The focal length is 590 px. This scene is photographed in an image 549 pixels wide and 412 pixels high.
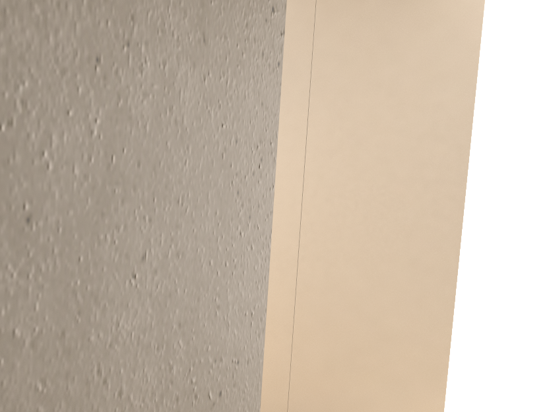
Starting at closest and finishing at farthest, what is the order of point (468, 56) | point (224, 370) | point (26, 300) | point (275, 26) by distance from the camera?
point (26, 300) < point (224, 370) < point (275, 26) < point (468, 56)

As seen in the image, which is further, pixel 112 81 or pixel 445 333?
pixel 445 333

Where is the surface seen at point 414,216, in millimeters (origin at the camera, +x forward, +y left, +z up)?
(2819, -669, -53)

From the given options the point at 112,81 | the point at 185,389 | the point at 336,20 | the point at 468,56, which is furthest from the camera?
the point at 336,20

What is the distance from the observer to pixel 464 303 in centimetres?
315

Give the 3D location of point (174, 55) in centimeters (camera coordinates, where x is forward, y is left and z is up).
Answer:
(35, 6, 9)

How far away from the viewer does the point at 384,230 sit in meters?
2.88

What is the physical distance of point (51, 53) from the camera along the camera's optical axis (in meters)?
0.26

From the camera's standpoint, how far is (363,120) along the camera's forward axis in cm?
290

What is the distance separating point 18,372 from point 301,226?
2808 millimetres

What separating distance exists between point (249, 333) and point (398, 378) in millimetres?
2587

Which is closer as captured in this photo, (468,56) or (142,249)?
(142,249)

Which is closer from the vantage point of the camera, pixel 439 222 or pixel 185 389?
pixel 185 389

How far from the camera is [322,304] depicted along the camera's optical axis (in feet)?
9.93

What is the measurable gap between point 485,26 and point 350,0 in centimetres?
65

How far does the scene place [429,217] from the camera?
2793 mm

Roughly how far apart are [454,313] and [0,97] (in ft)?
9.06

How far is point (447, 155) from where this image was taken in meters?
2.75

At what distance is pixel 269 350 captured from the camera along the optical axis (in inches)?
125

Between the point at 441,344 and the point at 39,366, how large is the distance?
8.99ft

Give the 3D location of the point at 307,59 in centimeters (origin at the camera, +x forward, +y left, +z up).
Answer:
(301, -17, 75)

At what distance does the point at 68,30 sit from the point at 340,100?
2744 millimetres

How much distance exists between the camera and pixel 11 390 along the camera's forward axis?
0.26m
